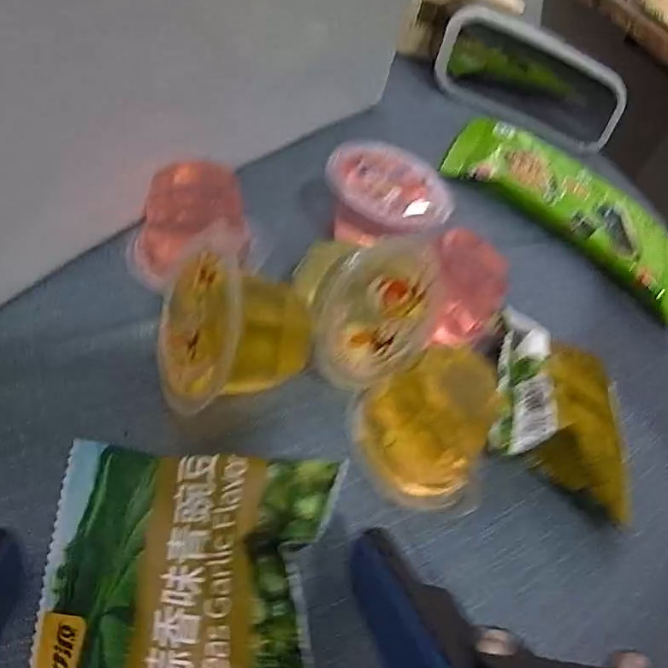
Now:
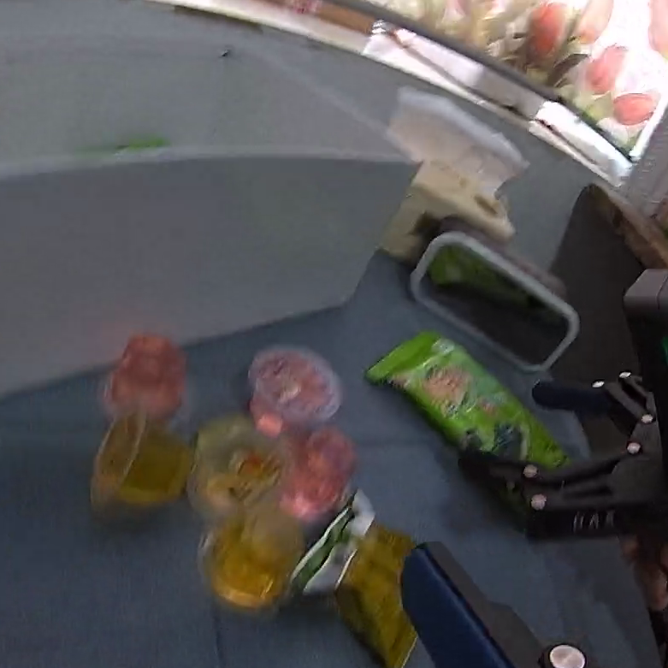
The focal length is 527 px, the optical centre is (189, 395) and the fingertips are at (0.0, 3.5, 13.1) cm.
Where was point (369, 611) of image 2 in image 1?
[588, 457]
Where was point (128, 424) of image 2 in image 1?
[206, 279]
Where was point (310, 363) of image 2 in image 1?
[394, 157]
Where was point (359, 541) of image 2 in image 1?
[548, 368]
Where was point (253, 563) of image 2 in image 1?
[436, 433]
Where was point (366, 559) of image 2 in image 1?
[565, 390]
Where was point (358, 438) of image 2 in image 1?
[485, 237]
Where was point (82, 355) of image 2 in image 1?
[87, 228]
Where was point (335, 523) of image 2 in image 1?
[505, 354]
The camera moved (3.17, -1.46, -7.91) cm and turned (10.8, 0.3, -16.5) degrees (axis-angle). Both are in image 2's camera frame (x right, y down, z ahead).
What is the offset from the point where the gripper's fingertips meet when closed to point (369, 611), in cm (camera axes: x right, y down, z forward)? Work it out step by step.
In image 1: (588, 457)
Lens distortion: too large to triangulate
Depth by eye ~ 19.5 cm
Right of the camera ~ 7.4 cm
Down from the camera ~ 8.9 cm
Offset = (right, down, depth) - fingertips = (7.4, 8.9, 19.5) - (0.0, 3.5, 13.1) = (7.4, 5.4, 6.4) cm
Would the fingertips close on that exact spot? no
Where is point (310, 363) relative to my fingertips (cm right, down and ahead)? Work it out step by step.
In image 1: (394, 157)
Lens distortion: too large to triangulate
Depth by eye ~ 26.4 cm
Right of the camera = (x - centre x) * depth / focal length = (310 - 189) * 26.4 / 527 = 6.1 cm
Down from the camera = (y - centre y) * depth / focal length = (363 - 395) * 26.4 / 527 = -1.6 cm
Offset = (right, down, depth) - fingertips = (6.1, -1.6, 26.4) - (0.0, 3.5, 13.1) = (6.1, -5.1, 13.3) cm
Would the fingertips close on that exact spot? no
